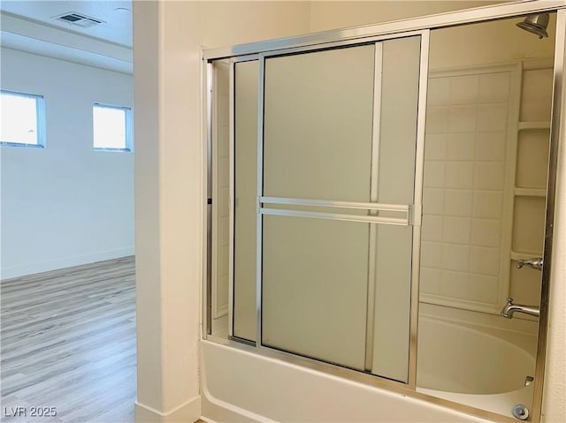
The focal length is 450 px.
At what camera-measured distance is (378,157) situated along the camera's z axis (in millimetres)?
1842

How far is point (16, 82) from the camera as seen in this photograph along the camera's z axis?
4.66 m

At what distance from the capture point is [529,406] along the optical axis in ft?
5.22

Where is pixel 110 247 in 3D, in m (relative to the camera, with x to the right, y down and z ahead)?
(-2.24, 0.47, 5.82)

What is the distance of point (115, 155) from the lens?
5.81m

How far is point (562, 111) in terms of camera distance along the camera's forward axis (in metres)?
1.45

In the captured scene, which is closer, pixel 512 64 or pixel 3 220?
pixel 512 64

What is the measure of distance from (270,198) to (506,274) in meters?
1.37

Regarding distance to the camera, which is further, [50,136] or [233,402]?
[50,136]

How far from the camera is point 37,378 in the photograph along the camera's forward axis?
260 cm

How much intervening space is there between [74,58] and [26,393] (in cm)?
385

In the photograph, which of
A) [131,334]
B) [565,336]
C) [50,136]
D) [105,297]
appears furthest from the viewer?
[50,136]

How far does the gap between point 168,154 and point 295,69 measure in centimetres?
69

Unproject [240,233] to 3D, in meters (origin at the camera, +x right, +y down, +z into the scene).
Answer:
(-0.21, 0.11, 2.27)

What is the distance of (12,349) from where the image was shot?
299cm

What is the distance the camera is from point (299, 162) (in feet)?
6.79

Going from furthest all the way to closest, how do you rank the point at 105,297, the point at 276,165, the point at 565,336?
the point at 105,297 > the point at 276,165 > the point at 565,336

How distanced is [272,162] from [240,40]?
2.43 ft

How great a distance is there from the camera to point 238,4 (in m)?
2.34

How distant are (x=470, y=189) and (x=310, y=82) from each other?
1.16 metres

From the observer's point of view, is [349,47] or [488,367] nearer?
[349,47]

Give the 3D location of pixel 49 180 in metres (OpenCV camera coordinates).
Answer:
(-2.65, -0.35, 5.08)

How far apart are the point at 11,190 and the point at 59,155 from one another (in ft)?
2.19
